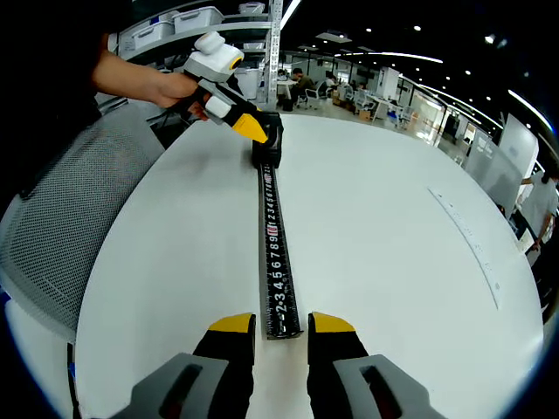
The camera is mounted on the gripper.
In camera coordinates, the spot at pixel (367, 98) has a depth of 351.0 centimeters.
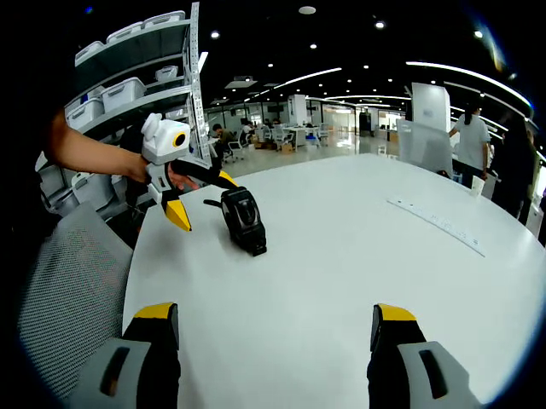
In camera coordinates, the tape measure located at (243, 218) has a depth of 25.8 centimeters.
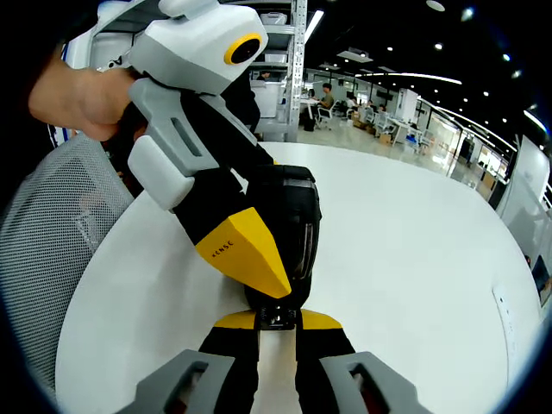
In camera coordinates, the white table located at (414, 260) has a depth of 16.7 centimeters.
